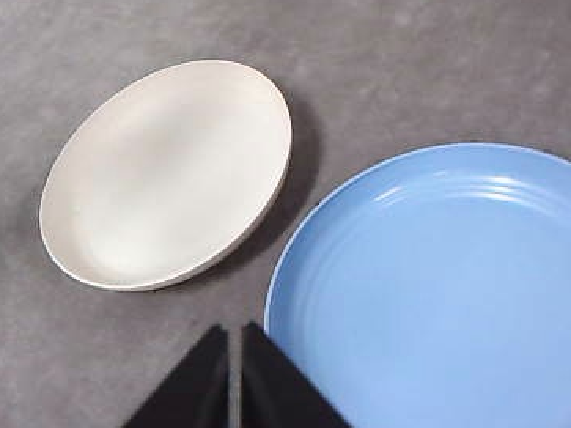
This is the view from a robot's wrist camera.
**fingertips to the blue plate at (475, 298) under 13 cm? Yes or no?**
no

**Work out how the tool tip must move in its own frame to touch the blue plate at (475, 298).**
right by 12.8 cm; down by 12.2 cm; forward by 22.1 cm

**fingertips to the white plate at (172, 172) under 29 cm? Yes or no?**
no

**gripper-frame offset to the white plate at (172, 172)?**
left by 4.4 cm; down by 11.5 cm; forward by 38.9 cm

